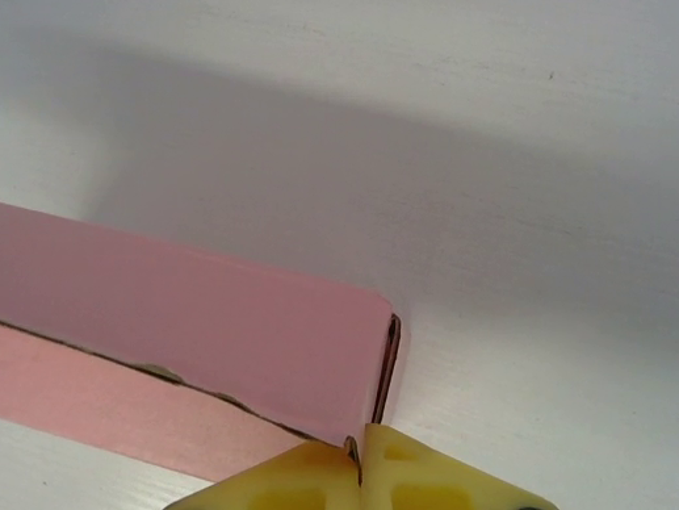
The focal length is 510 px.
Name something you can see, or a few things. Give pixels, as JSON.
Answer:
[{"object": "paler strip", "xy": [42, 388]}]

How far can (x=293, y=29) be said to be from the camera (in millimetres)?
225

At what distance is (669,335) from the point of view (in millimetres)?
183

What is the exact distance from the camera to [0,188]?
9.33 inches

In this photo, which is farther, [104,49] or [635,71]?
[104,49]

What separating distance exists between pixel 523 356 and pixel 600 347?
1.10 inches

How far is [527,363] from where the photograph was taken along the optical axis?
0.189 meters

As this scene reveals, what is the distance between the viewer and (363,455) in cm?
8.0

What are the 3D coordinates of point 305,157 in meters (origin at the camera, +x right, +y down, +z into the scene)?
(-0.014, -0.041, 0.215)

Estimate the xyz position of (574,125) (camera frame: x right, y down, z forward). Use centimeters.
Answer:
(9.3, -5.1, 19.9)

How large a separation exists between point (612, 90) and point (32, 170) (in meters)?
0.253

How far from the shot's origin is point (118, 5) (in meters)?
0.241

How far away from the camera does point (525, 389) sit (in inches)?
7.40

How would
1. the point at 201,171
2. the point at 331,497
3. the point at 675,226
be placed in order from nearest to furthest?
the point at 331,497
the point at 675,226
the point at 201,171

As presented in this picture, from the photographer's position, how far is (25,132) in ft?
0.785

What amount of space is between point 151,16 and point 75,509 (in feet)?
0.711

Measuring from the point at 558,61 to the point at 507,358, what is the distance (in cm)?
12.0

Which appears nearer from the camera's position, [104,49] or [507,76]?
[507,76]
